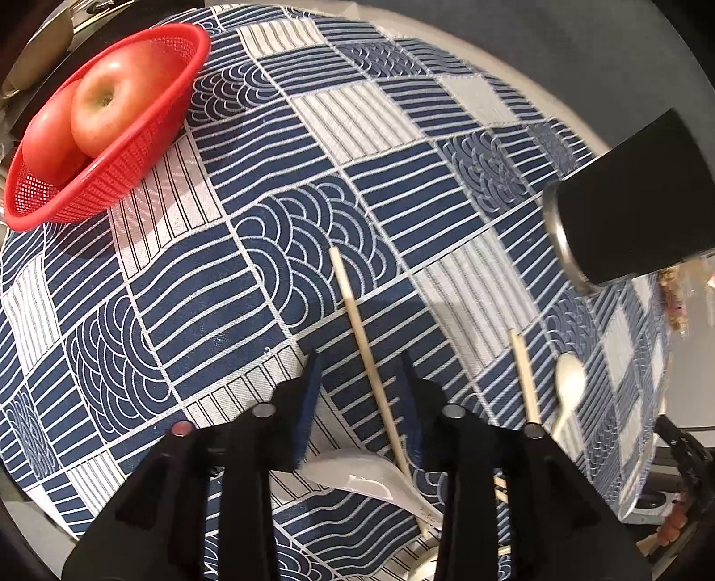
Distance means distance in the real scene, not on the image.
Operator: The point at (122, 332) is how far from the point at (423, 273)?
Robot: approximately 0.176m
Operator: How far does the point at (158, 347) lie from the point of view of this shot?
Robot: approximately 0.114m
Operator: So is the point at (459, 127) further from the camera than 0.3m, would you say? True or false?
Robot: false
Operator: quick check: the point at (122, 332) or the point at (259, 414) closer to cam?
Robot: the point at (259, 414)
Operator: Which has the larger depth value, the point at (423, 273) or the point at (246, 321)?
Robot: the point at (423, 273)
